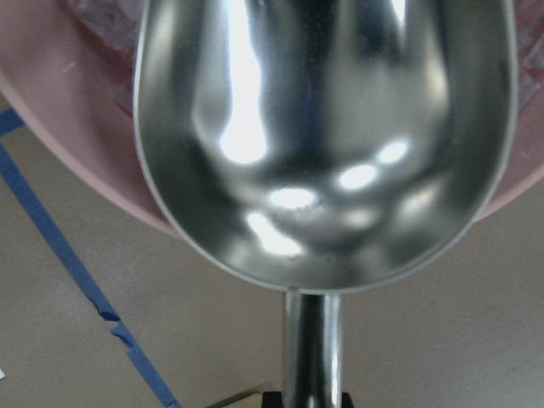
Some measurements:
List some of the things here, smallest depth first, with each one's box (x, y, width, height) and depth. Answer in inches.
1. pink bowl: [0, 0, 544, 235], 5.0 in
2. blue tape: [0, 109, 24, 28], 7.9 in
3. blue tape: [0, 110, 181, 298], 8.2 in

